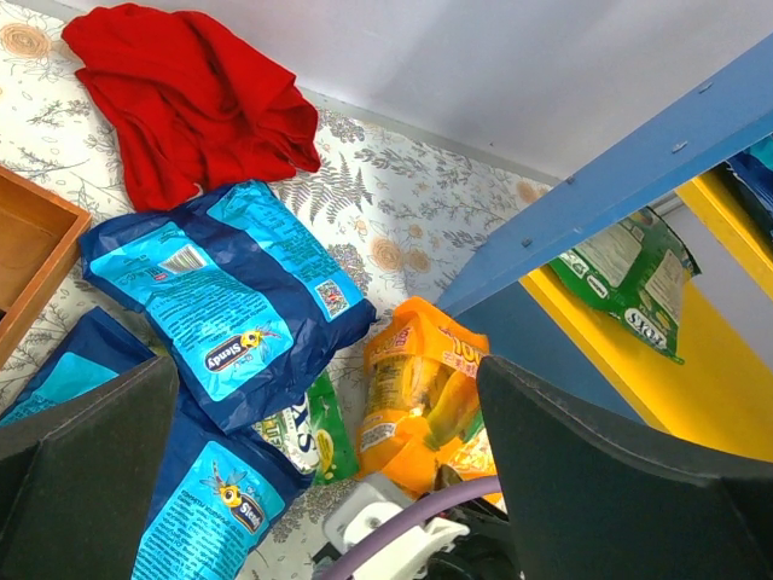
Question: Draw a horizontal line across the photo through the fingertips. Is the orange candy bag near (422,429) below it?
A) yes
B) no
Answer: A

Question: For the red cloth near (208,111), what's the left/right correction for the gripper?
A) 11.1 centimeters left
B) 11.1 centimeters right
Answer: A

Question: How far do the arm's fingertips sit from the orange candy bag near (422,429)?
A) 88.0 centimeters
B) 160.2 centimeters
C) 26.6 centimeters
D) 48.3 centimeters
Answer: C

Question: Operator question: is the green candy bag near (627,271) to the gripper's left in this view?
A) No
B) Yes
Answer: A

